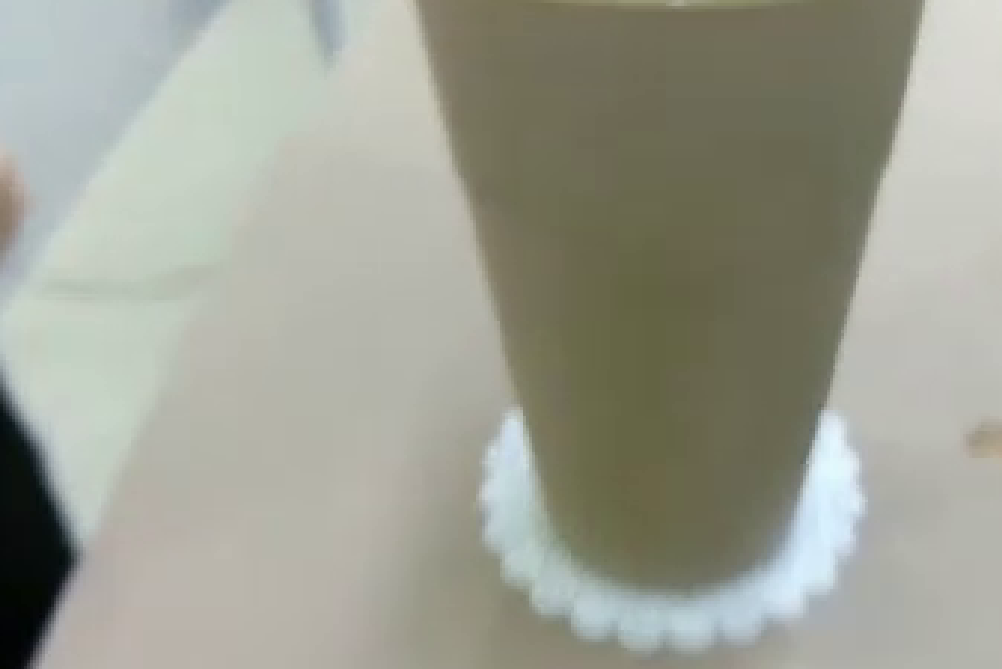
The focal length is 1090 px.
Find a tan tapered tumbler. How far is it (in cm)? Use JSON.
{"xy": [661, 209], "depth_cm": 15.6}
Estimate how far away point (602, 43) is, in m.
0.133
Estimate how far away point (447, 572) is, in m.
0.266
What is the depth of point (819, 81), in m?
0.138
